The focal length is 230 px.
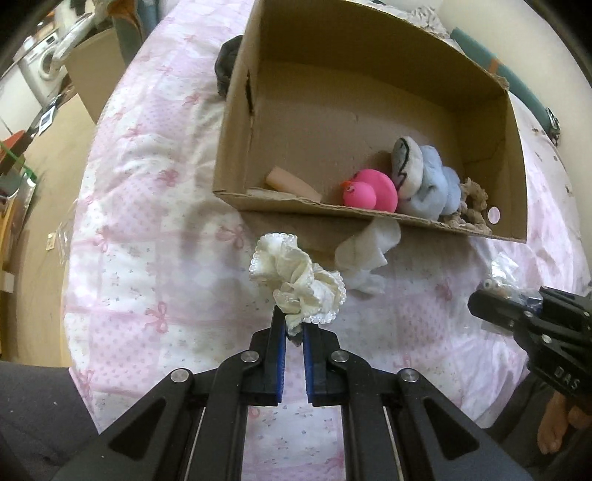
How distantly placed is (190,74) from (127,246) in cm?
26.3

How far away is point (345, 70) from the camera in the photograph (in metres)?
0.20

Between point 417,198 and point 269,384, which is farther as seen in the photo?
point 417,198

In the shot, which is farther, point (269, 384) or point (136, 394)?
point (136, 394)

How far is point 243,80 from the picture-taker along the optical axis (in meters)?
0.11

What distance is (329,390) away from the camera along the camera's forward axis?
0.07m

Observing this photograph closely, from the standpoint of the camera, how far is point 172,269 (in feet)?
0.51

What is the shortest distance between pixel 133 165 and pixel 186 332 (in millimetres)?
171

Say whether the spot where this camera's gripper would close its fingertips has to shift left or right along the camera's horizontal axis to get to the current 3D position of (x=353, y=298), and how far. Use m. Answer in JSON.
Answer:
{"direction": "right", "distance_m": 0.048}

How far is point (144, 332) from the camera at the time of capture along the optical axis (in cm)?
13.9

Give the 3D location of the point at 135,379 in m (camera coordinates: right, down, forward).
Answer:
(-0.114, 0.093, 0.115)

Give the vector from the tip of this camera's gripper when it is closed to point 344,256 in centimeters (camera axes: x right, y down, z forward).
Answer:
(3.5, -3.1, 2.3)

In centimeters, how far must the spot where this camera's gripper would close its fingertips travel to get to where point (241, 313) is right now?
4.7

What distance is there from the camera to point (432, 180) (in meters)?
0.17

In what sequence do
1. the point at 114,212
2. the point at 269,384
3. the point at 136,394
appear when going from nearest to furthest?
the point at 269,384 → the point at 136,394 → the point at 114,212

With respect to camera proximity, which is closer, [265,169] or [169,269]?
[169,269]

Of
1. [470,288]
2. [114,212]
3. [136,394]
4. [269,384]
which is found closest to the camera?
[269,384]

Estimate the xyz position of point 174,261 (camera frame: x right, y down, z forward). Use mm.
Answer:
(-91, 7, 157)

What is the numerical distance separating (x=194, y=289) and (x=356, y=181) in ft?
0.51

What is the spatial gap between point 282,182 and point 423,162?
5.19 inches

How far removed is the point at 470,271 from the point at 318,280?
201mm

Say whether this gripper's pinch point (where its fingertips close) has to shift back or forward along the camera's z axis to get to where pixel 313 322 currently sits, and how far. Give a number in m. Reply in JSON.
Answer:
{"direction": "back", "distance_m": 0.032}

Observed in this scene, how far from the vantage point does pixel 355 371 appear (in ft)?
0.23

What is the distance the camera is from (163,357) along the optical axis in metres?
0.14

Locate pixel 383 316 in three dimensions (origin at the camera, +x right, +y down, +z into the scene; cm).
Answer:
(7.5, 5.5, 17.5)

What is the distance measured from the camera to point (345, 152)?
0.672 feet

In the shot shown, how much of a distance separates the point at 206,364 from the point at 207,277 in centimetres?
6.5
